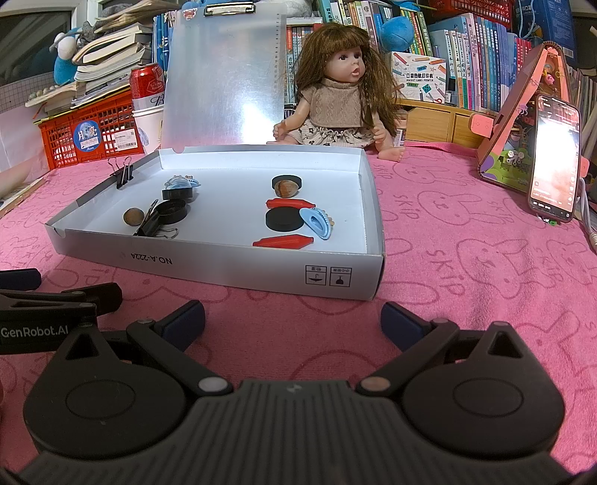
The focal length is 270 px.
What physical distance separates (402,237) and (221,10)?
51.6cm

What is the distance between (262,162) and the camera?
13.95 inches

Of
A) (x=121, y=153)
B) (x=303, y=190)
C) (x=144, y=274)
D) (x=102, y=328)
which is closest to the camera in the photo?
(x=102, y=328)

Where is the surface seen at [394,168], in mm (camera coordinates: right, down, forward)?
(144, -99, 374)

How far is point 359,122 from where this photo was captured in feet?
1.361

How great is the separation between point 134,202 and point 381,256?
0.908 feet

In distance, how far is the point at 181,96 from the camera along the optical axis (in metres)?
0.430

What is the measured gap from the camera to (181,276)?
0.179 metres

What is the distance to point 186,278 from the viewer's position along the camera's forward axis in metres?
0.179

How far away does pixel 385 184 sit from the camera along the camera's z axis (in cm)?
32.1

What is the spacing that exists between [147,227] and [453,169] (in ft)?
1.413

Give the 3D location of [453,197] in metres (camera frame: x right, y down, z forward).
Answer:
(0.192, -0.048, 0.296)

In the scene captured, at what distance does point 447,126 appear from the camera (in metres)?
0.466

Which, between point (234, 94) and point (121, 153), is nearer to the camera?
point (234, 94)

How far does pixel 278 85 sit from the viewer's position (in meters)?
0.436

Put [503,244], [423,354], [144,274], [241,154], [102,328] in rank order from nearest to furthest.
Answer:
[423,354] < [102,328] < [144,274] < [503,244] < [241,154]

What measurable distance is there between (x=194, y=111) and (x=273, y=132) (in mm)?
151

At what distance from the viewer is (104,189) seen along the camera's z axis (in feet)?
0.899

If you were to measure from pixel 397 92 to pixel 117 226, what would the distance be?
0.499 meters

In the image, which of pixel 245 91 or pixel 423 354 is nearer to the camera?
pixel 423 354

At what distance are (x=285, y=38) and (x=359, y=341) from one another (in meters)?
0.504

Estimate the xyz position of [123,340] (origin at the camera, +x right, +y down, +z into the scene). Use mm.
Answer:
(-56, 33, 74)

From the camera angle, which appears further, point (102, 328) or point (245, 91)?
point (245, 91)
